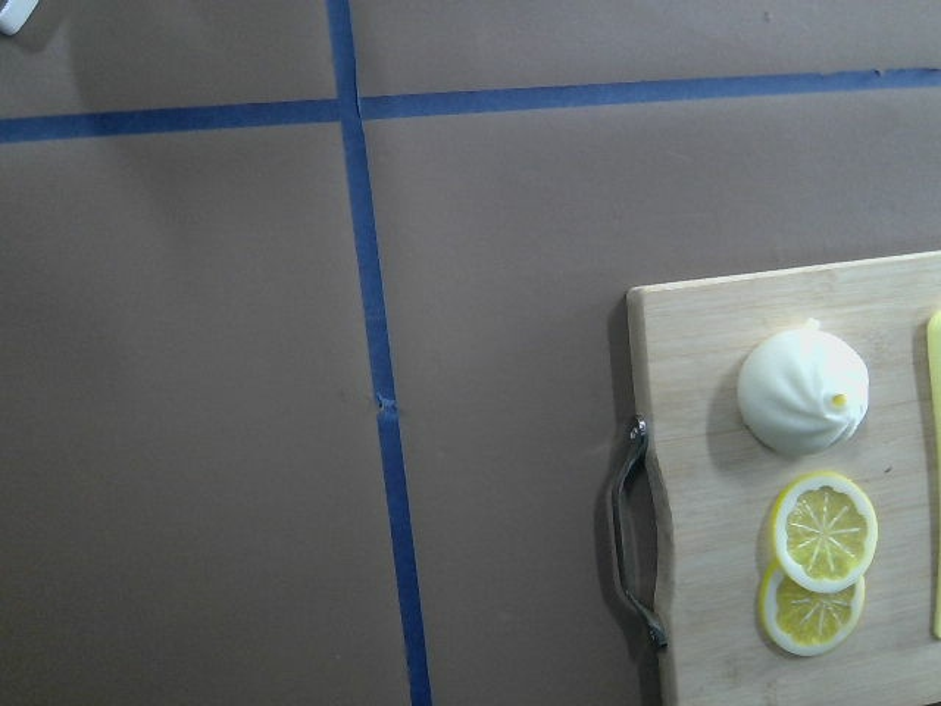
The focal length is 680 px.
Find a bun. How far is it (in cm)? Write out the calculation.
Position in the image: (802, 389)
Opposite edges: (743, 421), (861, 359)
Apparent size = √((861 - 743)² + (421 - 359)²) = 133 px
Physical size ≈ 6.0 cm
Distance from the camera = focal length · physical size / apparent size = 680 · 6.0 / 133 = 30.7 cm
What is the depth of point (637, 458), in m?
0.331
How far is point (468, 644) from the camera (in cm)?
33.2
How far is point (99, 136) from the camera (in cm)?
28.7
